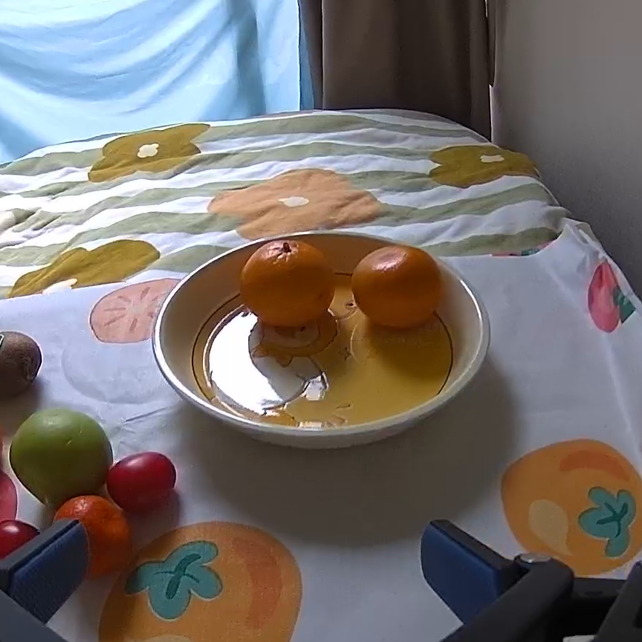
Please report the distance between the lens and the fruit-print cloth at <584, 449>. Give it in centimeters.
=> About 27 cm.
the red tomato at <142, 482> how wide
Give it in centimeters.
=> About 4 cm.
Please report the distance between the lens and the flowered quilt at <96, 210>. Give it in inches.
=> About 40 in.
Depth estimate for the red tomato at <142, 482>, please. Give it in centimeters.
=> About 26 cm.
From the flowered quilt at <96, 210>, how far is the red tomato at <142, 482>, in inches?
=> About 34 in.
